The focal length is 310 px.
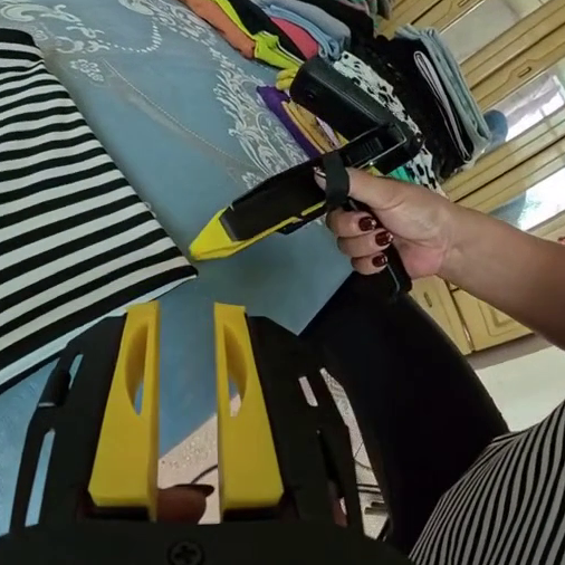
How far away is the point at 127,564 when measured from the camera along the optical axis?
3.5 centimetres

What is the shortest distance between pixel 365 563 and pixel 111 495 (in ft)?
0.178

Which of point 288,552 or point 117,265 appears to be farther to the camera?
point 117,265

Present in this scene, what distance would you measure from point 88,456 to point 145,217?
244 mm

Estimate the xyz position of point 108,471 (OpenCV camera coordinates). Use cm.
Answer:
(-3.6, 4.2, 5.4)

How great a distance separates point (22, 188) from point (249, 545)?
0.968 ft

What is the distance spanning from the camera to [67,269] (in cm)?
20.1

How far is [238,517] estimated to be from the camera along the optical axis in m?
0.057

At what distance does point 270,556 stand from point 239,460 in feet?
0.084

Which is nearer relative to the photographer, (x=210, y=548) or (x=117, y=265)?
(x=210, y=548)

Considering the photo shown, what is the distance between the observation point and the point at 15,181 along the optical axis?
0.643ft

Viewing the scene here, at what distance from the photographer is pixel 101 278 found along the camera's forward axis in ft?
0.699

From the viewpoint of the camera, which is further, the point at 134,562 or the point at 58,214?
the point at 58,214

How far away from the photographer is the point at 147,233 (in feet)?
0.838

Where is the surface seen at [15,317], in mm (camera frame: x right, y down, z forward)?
(-183, 21, 163)

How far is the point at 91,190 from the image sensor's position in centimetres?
24.2

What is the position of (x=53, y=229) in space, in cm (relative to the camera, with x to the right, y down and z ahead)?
(-18.1, -4.9, 20.6)

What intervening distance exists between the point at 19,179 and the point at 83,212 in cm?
6.9

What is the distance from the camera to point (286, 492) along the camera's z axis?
2.44 inches

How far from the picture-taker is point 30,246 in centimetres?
18.8
